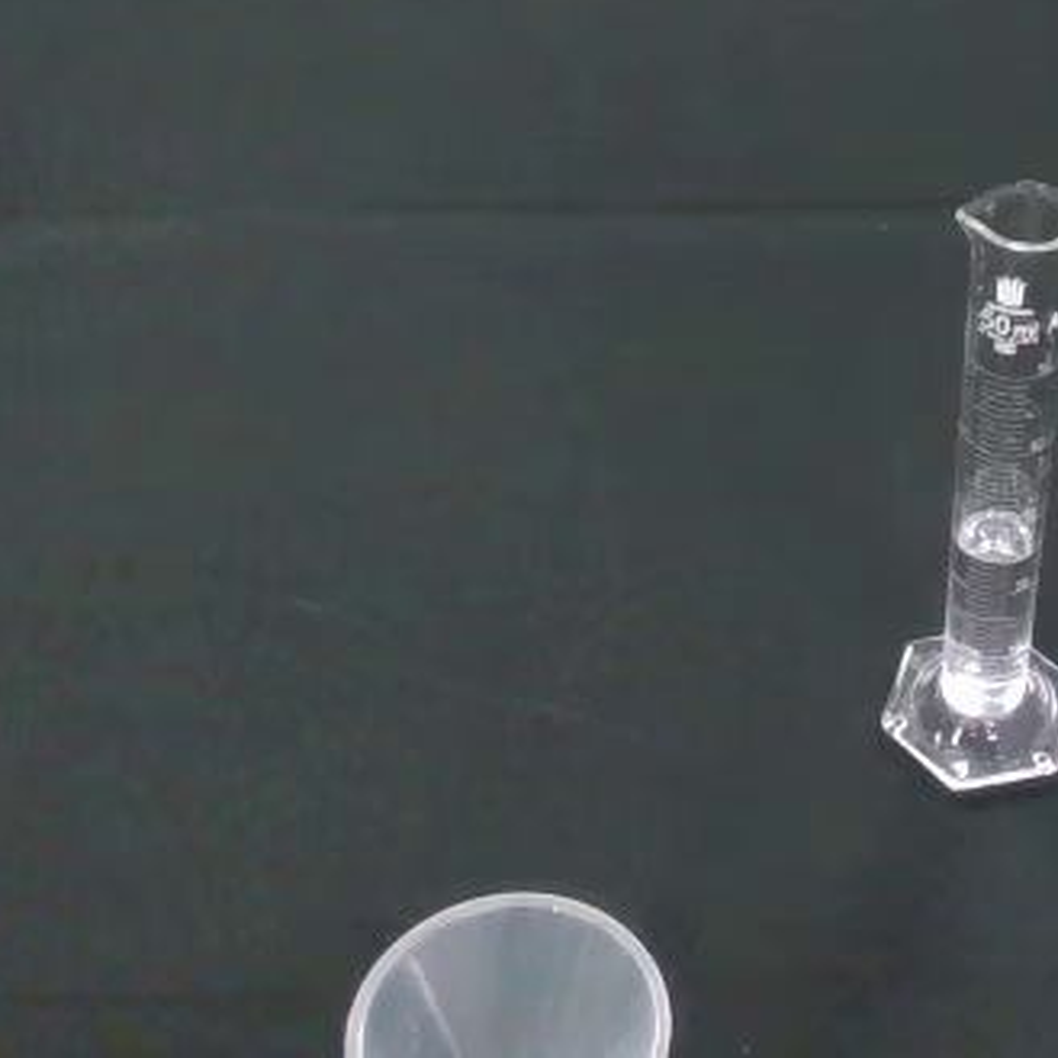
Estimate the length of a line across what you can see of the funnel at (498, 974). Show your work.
Physical span ≈ 5.7 cm
Edges: (368, 974), (660, 974)
Span in pixels = 660 − 368 = 292 px
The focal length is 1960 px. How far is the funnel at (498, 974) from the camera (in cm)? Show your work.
Depth = focal length × physical span ÷ span in pixels = 1960 × 5.7 ÷ 292 = 38.3 cm
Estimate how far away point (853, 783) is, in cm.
59.4
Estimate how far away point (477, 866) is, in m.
0.57
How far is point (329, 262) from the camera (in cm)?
77.7
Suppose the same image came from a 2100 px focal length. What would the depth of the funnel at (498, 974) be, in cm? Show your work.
Depth = focal length × physical span ÷ span in pixels = 2100 × 5.7 ÷ 292 = 41.0 cm
